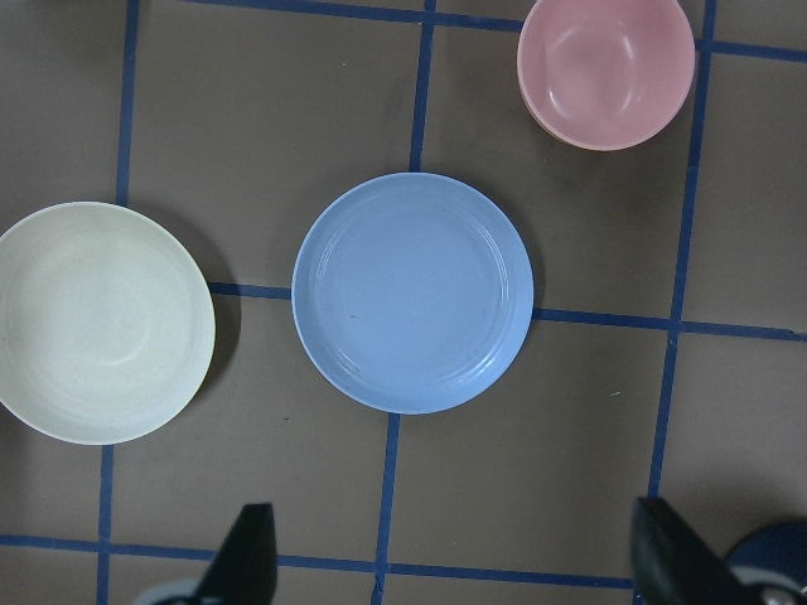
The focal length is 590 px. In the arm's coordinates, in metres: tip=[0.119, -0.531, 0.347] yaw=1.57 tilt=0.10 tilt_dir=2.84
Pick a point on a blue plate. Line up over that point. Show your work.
Blue plate: at (412, 280)
Going straight down, the gripper lands at: (410, 361)
Offset right in the image ≈ 0.004 m
Offset up in the image ≈ 0.070 m
Image right, in the arm's axes = (cos(yaw), sin(yaw)) = (cos(1.57), sin(1.57)) = (0.001, 1.000)
Image up, in the arm's axes = (-sin(yaw), cos(yaw)) = (-1.000, 0.001)
Move = offset right · image right + offset up · image up = 0.004 · (0.001, 1.000) + 0.070 · (-1.000, 0.001) = (-0.070, 0.004) m
Goal = tip + move = (0.119, -0.531) + (-0.070, 0.004) = (0.049, -0.527) m
Distance to move = √((-0.070)² + 0.004²) = 0.070 m
Lined up before moving (within 0.02 m)? 0.070 ≥ 0.02, so no
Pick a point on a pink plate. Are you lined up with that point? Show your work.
Pink plate: at (607, 66)
Going straight down, the gripper lands at: (410, 361)
Offset right in the image ≈ 0.169 m
Offset up in the image ≈ 0.244 m
Image right, in the arm's axes = (cos(yaw), sin(yaw)) = (cos(1.57), sin(1.57)) = (0.001, 1.000)
Image up, in the arm's axes = (-sin(yaw), cos(yaw)) = (-1.000, 0.001)
Move = offset right · image right + offset up · image up = 0.169 · (0.001, 1.000) + 0.244 · (-1.000, 0.001) = (-0.244, 0.169) m
Goal = tip + move = (0.119, -0.531) + (-0.244, 0.169) = (-0.125, -0.362) m
Distance to move = √((-0.244)² + 0.169²) = 0.297 m
Lined up (within 0.02 m)? 0.297 ≥ 0.02, so no
